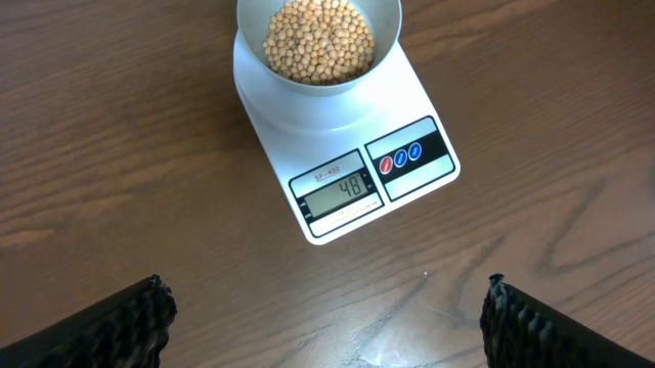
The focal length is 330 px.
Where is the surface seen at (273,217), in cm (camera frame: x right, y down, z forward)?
(-5.0, 2.9, 29.7)

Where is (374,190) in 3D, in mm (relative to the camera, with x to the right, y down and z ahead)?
(38, 5, 288)

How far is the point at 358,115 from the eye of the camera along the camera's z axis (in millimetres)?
276

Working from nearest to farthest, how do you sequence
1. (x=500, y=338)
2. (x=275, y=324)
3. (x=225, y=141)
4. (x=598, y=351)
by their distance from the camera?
(x=598, y=351) < (x=500, y=338) < (x=275, y=324) < (x=225, y=141)

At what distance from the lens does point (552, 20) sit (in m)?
0.342

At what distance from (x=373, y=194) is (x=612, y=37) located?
0.308 m

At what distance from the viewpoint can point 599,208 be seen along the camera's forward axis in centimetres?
31.3

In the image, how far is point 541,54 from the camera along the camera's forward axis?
335 mm

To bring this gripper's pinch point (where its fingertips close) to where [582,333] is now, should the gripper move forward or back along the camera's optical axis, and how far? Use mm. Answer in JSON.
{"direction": "back", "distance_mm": 29}

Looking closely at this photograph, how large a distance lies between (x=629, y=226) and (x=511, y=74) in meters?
0.183

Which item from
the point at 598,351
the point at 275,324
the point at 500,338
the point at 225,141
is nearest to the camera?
the point at 598,351

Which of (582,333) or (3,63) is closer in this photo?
(582,333)

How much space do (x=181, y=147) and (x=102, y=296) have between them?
14.4cm

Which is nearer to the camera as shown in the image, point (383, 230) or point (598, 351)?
point (598, 351)

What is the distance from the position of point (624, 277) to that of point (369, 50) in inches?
12.27

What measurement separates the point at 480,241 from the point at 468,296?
51 millimetres

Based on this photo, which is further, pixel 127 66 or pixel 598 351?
pixel 127 66

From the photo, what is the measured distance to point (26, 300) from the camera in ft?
0.909

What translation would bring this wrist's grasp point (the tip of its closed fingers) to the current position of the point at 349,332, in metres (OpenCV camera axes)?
(0.018, 0.094, 0.190)

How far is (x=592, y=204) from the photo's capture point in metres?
0.313

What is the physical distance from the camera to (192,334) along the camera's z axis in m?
0.279

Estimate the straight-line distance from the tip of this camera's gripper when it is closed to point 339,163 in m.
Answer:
0.198

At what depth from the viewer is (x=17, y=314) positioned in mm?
275

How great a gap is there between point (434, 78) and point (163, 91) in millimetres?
260

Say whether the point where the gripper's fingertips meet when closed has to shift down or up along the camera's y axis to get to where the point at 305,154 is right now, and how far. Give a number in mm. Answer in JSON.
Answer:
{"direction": "up", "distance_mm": 59}

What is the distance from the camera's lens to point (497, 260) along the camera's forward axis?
30.1 cm

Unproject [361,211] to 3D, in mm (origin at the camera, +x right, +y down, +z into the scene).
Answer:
(27, 23, 286)
